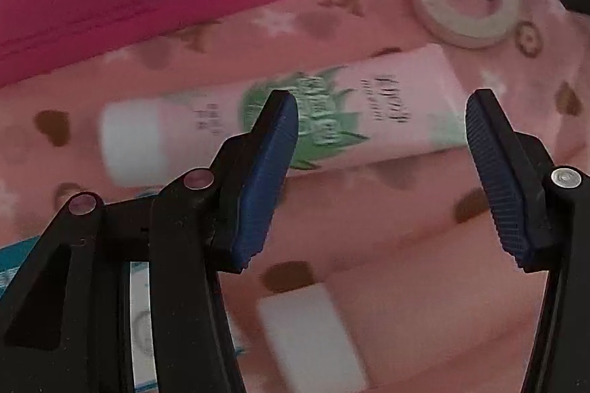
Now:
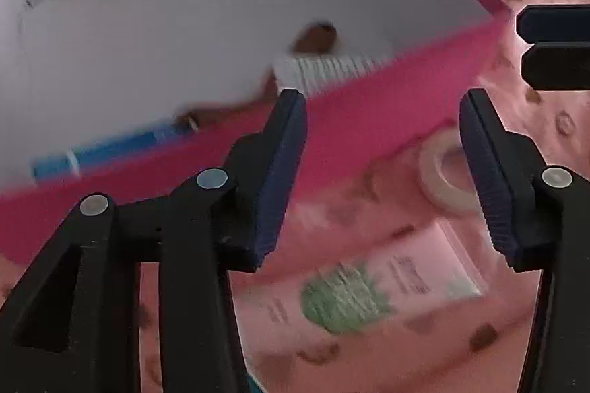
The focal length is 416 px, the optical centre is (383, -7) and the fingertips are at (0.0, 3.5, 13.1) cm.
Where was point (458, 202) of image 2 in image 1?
[457, 29]
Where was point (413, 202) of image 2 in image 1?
[402, 23]
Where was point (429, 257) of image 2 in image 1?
[415, 84]
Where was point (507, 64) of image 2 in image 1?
out of view
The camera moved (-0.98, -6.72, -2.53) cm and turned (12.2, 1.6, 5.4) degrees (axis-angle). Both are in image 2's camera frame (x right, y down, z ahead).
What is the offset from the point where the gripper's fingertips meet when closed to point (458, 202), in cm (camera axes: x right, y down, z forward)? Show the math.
In image 1: (457, 29)
Lens distortion: too large to triangulate
Depth by eye ≈ 22.2 cm
Right of the camera ≈ 4.5 cm
Down from the camera ≈ 12.4 cm
Offset = (right, down, depth) - fingertips = (4.5, 12.4, 22.2) - (0.0, 3.5, 13.1) = (4.5, 8.9, 9.1) cm
Would closing now pinch that exact spot? no
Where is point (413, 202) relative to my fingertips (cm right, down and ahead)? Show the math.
In image 1: (402, 23)
Lens distortion: too large to triangulate
Depth by eye ≈ 22.5 cm
Right of the camera ≈ 1.7 cm
Down from the camera ≈ 12.5 cm
Offset = (right, down, depth) - fingertips = (1.7, 12.5, 22.5) - (0.0, 3.5, 13.1) = (1.7, 9.0, 9.4) cm
Would closing now pinch that exact spot? no
